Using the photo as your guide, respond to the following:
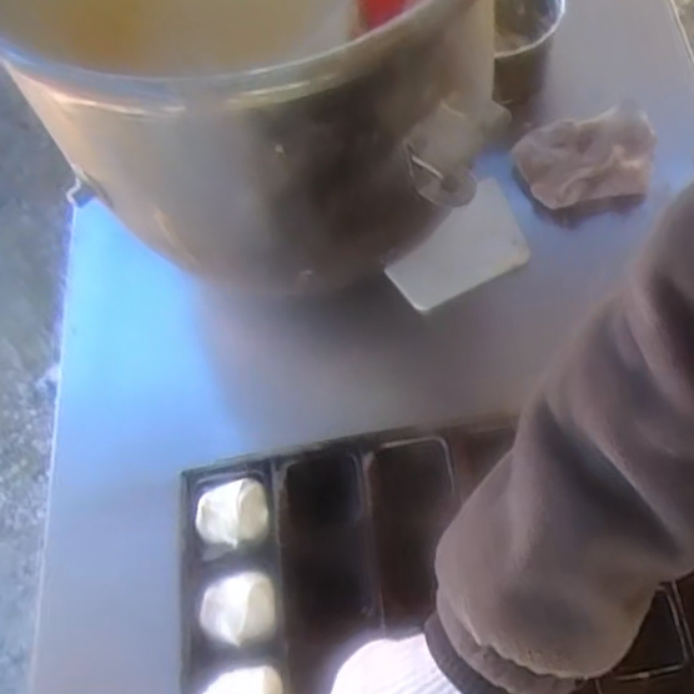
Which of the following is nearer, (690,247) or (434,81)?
(690,247)

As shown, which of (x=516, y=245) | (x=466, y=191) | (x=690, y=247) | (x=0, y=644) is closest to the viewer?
(x=690, y=247)

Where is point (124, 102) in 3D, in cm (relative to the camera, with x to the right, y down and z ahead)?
(-10.5, -11.9, 42.8)

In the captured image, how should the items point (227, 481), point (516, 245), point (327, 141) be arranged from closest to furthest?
point (327, 141) → point (227, 481) → point (516, 245)

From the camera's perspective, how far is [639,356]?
34.9 centimetres

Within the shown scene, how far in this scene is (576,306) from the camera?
0.687m

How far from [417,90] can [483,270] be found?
221 millimetres

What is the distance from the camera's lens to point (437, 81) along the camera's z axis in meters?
0.484

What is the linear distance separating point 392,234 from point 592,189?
0.210 m

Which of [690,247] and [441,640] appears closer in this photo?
[690,247]

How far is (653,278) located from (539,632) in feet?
0.534

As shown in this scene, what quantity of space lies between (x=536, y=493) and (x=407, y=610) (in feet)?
0.665

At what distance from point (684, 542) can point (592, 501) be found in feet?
0.162

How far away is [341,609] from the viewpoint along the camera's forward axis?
554 mm

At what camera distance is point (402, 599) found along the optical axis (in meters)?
0.542

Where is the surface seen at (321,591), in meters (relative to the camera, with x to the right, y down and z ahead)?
(-0.014, 0.161, 0.555)

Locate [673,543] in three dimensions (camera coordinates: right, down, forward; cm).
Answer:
(15.2, 9.2, 36.8)

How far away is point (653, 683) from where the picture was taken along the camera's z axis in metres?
0.493

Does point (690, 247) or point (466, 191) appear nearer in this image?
point (690, 247)

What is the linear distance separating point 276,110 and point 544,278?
12.65 inches

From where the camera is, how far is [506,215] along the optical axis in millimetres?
672

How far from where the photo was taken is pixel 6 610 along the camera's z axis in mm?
2081

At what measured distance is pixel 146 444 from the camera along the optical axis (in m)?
0.767
